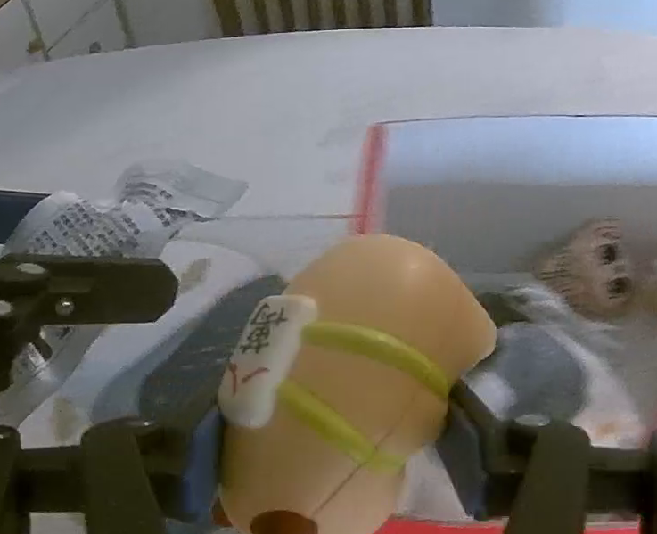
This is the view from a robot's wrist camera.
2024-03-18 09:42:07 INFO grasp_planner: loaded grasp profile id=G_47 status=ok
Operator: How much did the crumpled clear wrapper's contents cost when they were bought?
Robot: I can't tell the price from this photo.
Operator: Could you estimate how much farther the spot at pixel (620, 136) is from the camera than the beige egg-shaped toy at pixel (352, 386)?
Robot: 8 inches
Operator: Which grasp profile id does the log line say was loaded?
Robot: G_47
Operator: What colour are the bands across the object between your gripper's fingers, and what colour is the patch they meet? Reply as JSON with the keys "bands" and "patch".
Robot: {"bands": "yellow-green", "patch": "white"}
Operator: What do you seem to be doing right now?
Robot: I seem to be gripping or picking up a rounded, toy-like object from a table.
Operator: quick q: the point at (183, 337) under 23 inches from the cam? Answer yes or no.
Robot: yes
